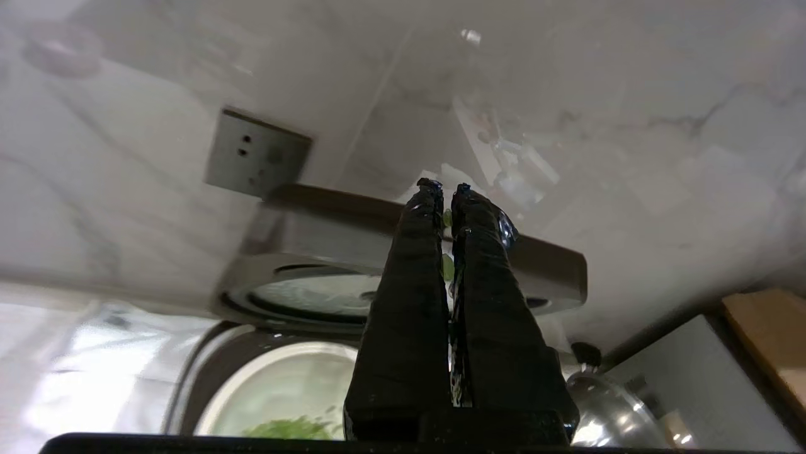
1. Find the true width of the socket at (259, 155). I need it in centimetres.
8.6 cm
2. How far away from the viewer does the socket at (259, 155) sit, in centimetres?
40.8 cm
